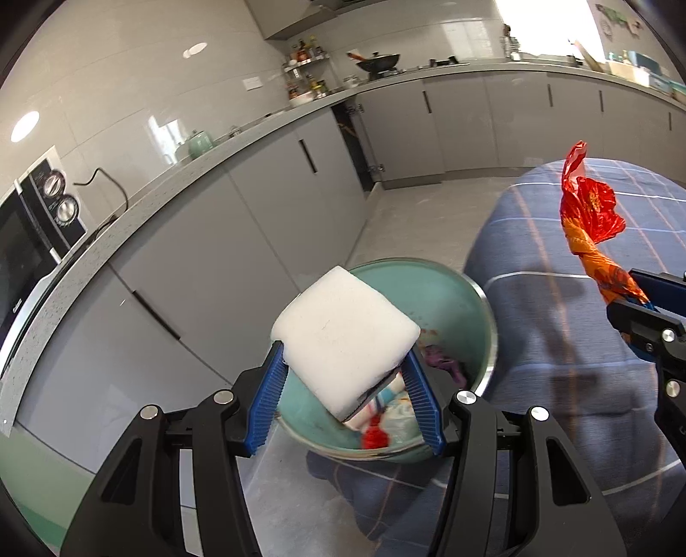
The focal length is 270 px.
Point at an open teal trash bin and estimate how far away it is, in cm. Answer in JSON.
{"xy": [454, 295], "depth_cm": 26.3}
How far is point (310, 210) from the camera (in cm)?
97.3
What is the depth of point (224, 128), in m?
1.191
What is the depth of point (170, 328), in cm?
47.4
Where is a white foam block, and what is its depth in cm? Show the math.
Location: (345, 334)
Edge pixels: (301, 380), (381, 294)
Size in the image = sqrt((381 - 301)^2 + (380 - 294)^2) = 117 px
Real size ≈ 5.3 cm
Depth = focal length * real size / size in the image = 270 * 5.3 / 117 = 12.2 cm
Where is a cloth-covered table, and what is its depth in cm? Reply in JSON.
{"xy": [557, 342], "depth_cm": 13.8}
